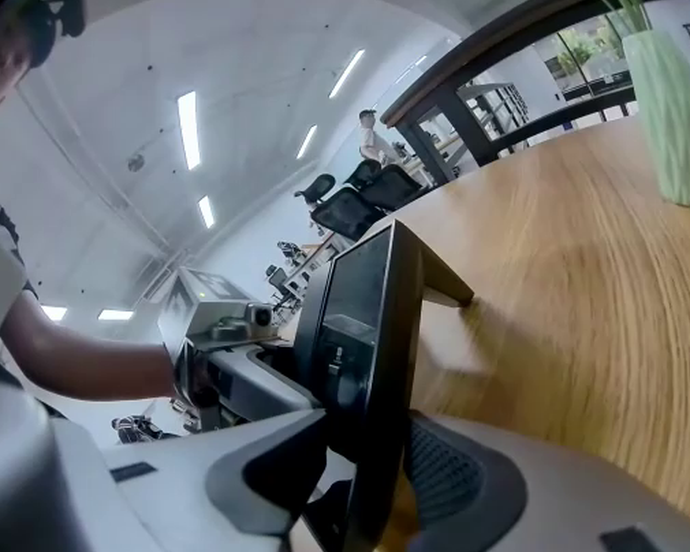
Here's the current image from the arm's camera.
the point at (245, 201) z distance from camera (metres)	5.06
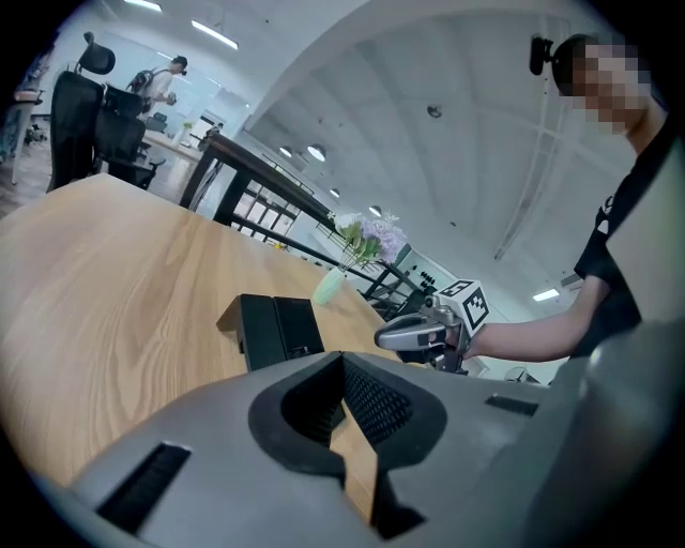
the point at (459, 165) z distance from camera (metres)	2.47
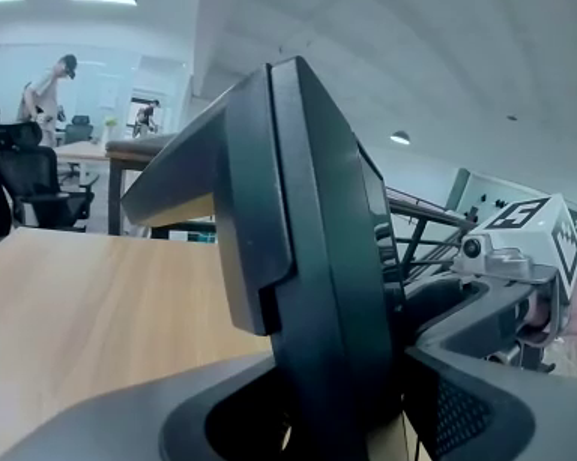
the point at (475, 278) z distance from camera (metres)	0.14
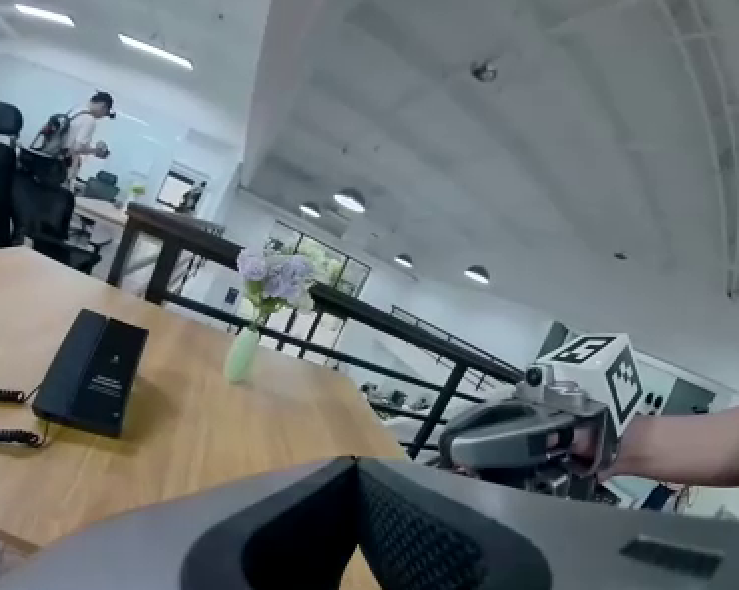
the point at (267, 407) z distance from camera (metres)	0.59
